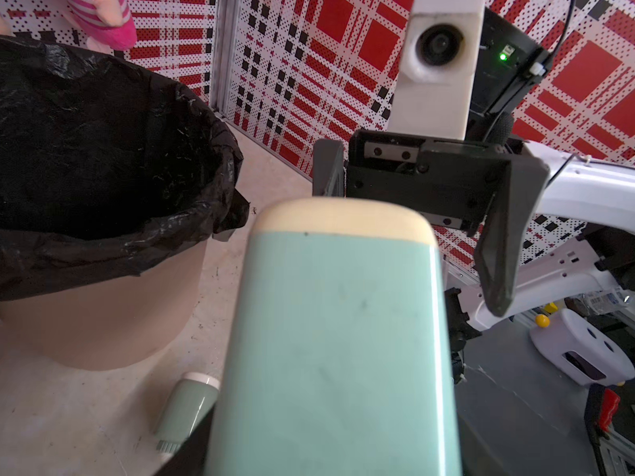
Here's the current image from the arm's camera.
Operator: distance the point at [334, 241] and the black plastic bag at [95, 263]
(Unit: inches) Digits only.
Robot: 6.8
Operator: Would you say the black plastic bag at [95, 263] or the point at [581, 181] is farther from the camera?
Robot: point at [581, 181]
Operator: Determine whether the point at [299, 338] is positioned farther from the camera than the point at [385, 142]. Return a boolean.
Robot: false
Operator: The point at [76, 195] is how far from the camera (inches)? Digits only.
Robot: 13.3
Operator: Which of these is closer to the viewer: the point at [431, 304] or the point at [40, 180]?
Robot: point at [431, 304]
